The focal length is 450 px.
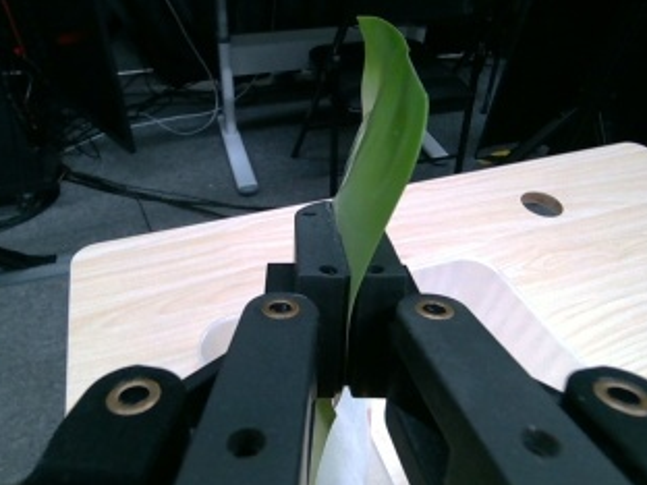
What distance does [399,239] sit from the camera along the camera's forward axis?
509mm

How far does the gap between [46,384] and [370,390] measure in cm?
115.7

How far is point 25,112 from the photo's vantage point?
4.646ft

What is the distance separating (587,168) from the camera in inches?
24.85

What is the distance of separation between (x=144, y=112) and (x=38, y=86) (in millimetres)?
412

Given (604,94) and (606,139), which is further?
(606,139)

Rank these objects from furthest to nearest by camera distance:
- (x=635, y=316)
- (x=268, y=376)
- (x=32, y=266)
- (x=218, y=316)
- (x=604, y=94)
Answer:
(x=604, y=94) > (x=32, y=266) > (x=635, y=316) > (x=218, y=316) > (x=268, y=376)

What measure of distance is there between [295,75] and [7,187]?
4.209ft

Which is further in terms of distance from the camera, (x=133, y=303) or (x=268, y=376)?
(x=133, y=303)

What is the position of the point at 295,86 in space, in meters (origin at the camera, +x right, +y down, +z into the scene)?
(-0.133, -0.734, 2.101)

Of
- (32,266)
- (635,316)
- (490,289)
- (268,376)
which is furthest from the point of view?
(32,266)

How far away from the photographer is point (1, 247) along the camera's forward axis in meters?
1.18

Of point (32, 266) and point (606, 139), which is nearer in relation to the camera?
point (32, 266)

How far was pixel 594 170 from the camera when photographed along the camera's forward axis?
62.9 cm

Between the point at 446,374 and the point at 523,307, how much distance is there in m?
0.30

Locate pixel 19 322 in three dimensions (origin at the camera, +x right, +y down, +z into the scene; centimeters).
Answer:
(-78.0, 20.5, 111.0)

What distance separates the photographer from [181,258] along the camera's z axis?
0.47 meters

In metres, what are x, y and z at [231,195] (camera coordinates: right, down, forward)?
(-0.316, -0.159, 1.524)

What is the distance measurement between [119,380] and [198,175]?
161.6 centimetres

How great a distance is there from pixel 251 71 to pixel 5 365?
1199 millimetres

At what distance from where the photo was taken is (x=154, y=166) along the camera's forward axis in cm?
161.6

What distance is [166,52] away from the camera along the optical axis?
1872 mm

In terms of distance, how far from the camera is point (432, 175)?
1.61 metres
